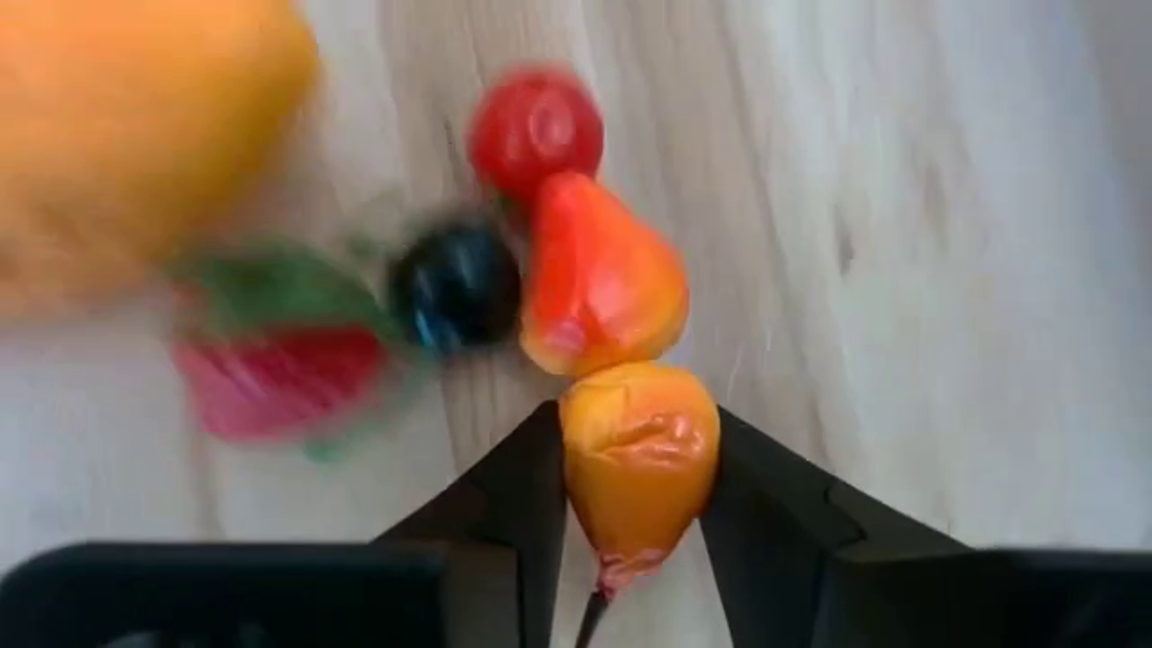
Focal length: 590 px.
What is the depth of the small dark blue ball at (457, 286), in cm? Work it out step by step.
Real span ≈ 2.3 cm
Edge pixels: (390, 303), (520, 272)
Span in the image = √((520 - 390)² + (303 - 272)²) = 134 px
Depth = focal length × real span / span in the image = 590 × 2.3 / 134 = 10.1 cm
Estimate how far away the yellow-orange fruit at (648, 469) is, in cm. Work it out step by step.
Real span ≈ 2.7 cm
Edge pixels: (613, 368), (674, 543)
Span in the image = √((674 - 613)² + (543 - 368)²) = 185 px
Depth = focal length × real span / span in the image = 590 × 2.7 / 185 = 8.6 cm
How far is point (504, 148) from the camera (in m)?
0.106
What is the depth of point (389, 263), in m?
0.105
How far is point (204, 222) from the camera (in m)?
0.087
